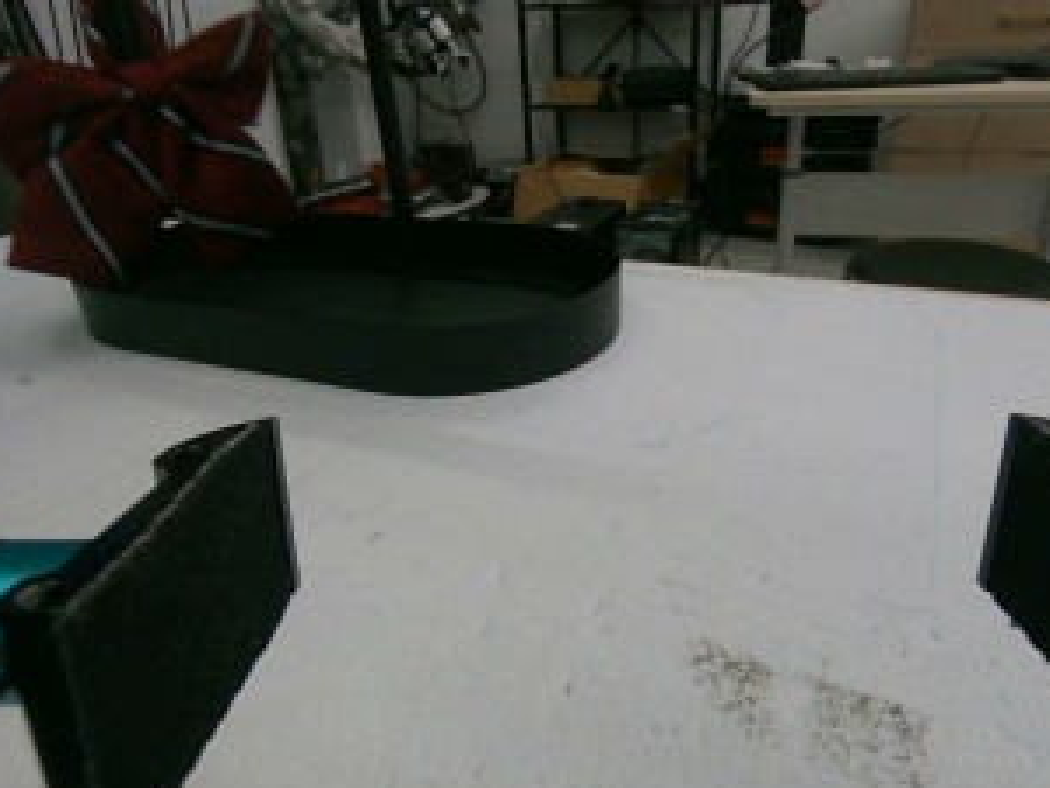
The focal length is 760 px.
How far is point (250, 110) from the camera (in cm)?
40.2
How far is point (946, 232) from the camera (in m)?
1.784
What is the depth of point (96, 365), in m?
0.348
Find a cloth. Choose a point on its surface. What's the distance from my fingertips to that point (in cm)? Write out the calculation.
Where the fingertips would meet: at (615, 464), depth ~ 11.2 cm
Cloth: at (120, 141), depth ~ 37.1 cm
Forward = object depth - fingertip depth = 37.1 - 11.2 = 25.9 cm
Right of the fingertips ~ -22.2 cm
Down from the fingertips ~ -14.3 cm
Straight-line distance = sqrt(forward**2 + right**2 + down**2) = sqrt(25.9**2 + (-22.2)**2 + (-14.3)**2) = 37.0 cm
